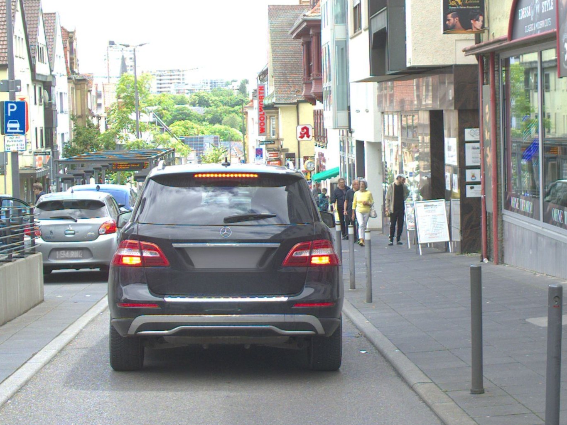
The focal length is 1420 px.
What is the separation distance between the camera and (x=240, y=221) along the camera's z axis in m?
11.0

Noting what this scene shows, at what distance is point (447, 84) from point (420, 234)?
376 centimetres

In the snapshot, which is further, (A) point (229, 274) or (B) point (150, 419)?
(A) point (229, 274)

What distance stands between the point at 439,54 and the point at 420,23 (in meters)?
0.84

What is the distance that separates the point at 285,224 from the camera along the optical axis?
11145 millimetres

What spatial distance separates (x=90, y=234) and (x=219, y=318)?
40.5ft

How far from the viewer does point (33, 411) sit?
386 inches

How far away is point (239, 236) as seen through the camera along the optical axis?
432 inches

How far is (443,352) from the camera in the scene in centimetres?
1300

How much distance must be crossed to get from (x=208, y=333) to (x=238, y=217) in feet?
2.97

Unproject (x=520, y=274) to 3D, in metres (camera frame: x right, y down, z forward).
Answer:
(3.51, 0.92, 21.15)

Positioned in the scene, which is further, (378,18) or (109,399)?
(378,18)

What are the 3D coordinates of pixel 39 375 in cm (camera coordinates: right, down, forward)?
(-197, 131, 1146)

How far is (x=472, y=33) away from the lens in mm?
23679

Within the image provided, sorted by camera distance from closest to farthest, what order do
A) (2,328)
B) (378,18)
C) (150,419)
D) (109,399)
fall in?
(150,419), (109,399), (2,328), (378,18)

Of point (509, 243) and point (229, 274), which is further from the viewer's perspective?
point (509, 243)

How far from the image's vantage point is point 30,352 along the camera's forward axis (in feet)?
42.9

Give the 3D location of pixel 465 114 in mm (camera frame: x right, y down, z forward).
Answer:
(3563, -1896, 27883)

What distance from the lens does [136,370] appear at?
37.8ft

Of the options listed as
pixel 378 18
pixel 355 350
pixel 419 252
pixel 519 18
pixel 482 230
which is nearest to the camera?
pixel 355 350

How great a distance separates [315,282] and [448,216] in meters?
18.4

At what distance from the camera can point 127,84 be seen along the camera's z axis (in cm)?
6492

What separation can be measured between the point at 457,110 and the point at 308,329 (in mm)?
18598
